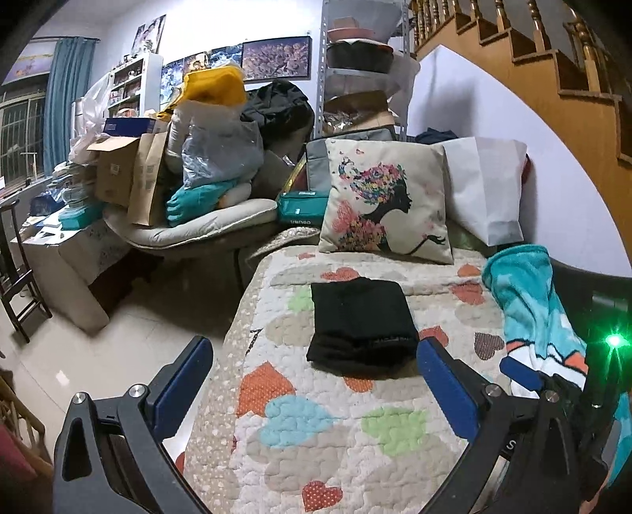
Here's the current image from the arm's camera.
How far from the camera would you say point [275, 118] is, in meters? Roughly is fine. Estimated at 0.96 m.
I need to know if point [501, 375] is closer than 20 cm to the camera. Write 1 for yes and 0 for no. 0
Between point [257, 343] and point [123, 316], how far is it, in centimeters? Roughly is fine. They're about 92 cm apart.
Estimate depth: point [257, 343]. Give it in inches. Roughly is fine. Close to 16 in.
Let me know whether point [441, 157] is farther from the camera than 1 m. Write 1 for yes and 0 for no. 0
